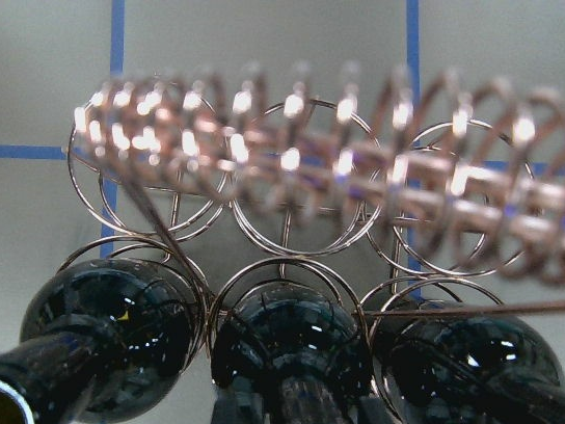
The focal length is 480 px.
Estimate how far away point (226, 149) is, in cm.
6.7
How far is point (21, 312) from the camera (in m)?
0.362
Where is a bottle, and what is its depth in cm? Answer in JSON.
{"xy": [108, 333], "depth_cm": 17.5}
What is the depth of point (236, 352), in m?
0.209
